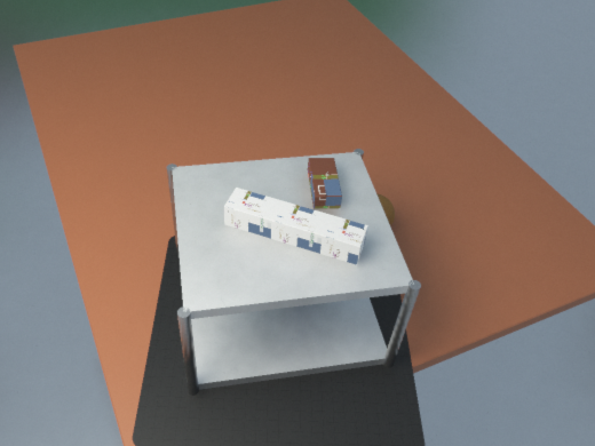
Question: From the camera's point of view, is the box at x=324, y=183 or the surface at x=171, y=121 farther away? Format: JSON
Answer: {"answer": "surface at x=171, y=121"}

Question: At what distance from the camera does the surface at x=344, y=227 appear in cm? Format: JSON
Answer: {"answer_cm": 82.8}

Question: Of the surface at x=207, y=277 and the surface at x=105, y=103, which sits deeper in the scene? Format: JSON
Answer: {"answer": "surface at x=105, y=103"}

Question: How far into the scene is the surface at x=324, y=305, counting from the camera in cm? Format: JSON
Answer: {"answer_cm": 101.1}

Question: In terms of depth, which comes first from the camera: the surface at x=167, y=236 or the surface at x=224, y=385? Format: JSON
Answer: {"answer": "surface at x=224, y=385"}

